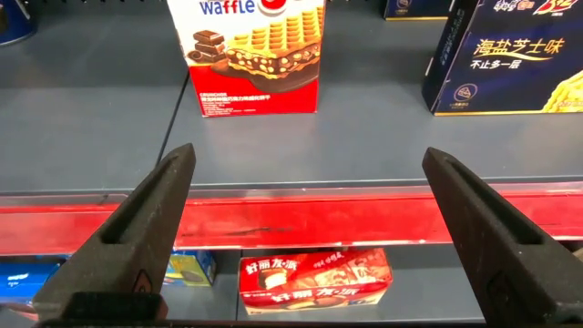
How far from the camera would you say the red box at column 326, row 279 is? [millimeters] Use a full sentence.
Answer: The red box at column 326, row 279 appears at a camera distance of 465 mm.
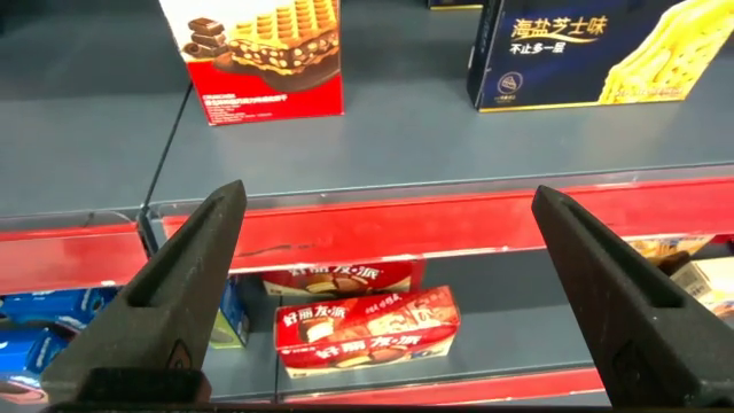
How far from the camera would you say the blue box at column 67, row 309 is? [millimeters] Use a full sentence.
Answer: The blue box at column 67, row 309 appears at a camera distance of 488 mm.
